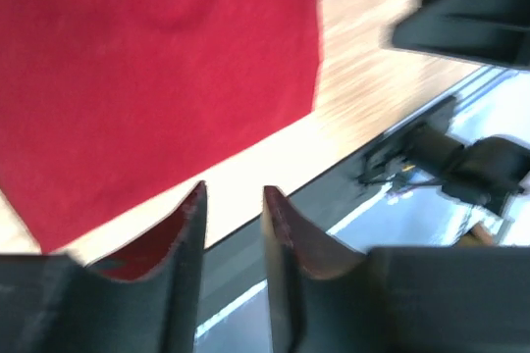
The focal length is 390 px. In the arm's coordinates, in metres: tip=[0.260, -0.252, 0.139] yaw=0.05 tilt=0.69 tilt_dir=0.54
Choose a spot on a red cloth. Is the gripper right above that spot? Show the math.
Red cloth: pixel (121, 45)
Where the gripper would land: (123, 85)
Error right in the image: about 0.002 m
Error up in the image: about 0.024 m
Image right, in the arm's axes = (cos(yaw), sin(yaw)) = (cos(0.05), sin(0.05)) = (0.999, 0.050)
Image up, in the arm's axes = (-sin(yaw), cos(yaw)) = (-0.050, 0.999)
Move = error right * image right + error up * image up = 0.002 * (0.999, 0.050) + 0.024 * (-0.050, 0.999) = (0.001, 0.024) m
Goal = tip + move = (0.260, -0.252) + (0.001, 0.024) = (0.261, -0.228) m
Length of the move = sqrt(0.001^2 + 0.024^2) = 0.024 m
Lined up (within 0.02 m)? 0.024 >= 0.02, so no
